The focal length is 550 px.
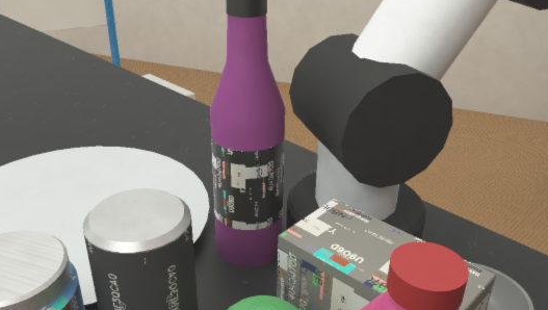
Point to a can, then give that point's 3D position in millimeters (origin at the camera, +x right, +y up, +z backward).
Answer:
[145,284], at (-76, -77, -321)

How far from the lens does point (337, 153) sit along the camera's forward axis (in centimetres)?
42.6

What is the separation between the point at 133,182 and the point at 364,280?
32.2cm

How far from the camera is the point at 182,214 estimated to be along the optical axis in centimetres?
33.5

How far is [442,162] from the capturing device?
7.987 ft

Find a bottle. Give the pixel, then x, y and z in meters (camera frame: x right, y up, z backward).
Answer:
[248,136], at (-0.020, 0.014, -0.417)

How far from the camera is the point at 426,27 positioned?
1.357ft

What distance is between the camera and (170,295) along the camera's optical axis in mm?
334

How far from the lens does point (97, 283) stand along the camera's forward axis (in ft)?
1.091

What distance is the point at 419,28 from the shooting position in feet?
1.361

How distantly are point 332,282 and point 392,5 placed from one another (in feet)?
0.708

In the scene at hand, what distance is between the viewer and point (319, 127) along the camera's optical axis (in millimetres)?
445

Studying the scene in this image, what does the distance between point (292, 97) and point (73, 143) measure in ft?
1.078

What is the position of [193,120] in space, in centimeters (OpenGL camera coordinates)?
(-10.9, 4.7, -74.0)

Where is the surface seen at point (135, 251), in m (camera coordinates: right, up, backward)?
(-0.079, -0.055, -0.309)

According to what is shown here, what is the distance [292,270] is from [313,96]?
147 mm
